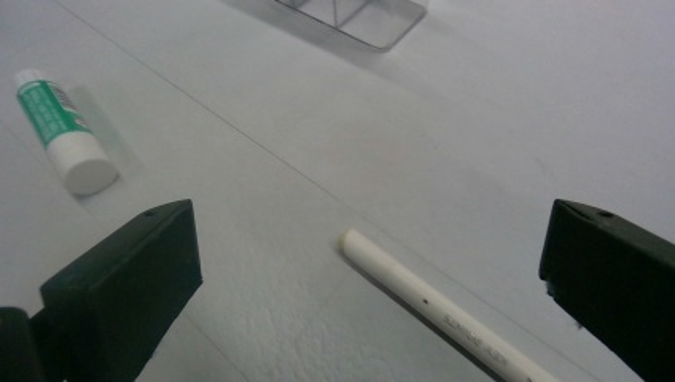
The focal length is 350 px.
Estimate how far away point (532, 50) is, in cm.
23.4
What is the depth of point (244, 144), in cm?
21.0
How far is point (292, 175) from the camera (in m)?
0.198
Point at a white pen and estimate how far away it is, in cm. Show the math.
Position in the image: (430, 306)
Edges: (436, 324), (452, 303)
Apparent size = √((452 - 436)² + (324 - 303)²) = 26 px
Actual size ≈ 1.2 cm
Depth = focal length · actual size / apparent size = 350 · 1.2 / 26 = 16.2 cm
